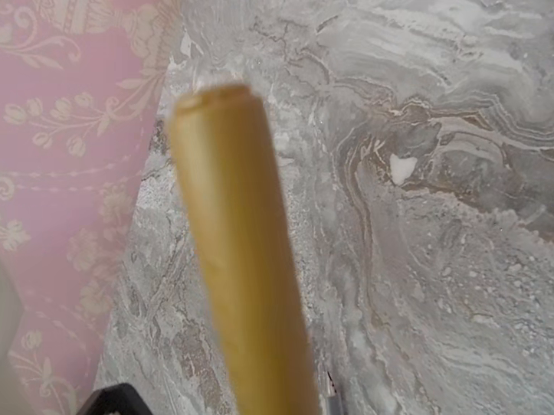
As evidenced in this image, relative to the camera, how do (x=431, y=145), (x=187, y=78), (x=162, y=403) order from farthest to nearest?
(x=187, y=78) > (x=162, y=403) > (x=431, y=145)

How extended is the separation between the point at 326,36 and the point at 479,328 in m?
0.243

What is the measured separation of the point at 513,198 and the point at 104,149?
1.721ft

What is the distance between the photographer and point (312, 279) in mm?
372

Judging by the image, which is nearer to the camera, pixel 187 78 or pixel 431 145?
pixel 431 145

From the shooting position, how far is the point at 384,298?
1.054ft

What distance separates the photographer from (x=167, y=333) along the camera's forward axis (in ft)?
1.668

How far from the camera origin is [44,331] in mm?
642

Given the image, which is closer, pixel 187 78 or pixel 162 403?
pixel 162 403

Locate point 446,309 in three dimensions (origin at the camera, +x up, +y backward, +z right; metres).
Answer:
(-0.054, -0.288, 0.094)

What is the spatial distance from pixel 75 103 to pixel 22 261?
191 mm

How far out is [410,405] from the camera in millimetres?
292

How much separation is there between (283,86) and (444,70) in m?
0.156

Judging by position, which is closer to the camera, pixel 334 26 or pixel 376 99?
pixel 376 99

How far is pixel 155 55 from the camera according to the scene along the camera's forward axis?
0.693 meters

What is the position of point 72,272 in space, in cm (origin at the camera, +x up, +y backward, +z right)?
(-7.9, -65.6, -26.5)

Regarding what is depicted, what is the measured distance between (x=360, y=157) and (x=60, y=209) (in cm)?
42.9

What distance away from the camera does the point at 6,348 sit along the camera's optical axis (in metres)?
0.111

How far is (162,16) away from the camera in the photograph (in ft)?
2.271

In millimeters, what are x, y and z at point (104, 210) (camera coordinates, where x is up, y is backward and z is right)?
(-5, -672, -227)

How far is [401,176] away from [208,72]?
288 millimetres

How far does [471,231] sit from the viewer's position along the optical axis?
0.941 ft

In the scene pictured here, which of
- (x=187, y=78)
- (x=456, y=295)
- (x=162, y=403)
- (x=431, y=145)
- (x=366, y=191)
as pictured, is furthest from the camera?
(x=187, y=78)
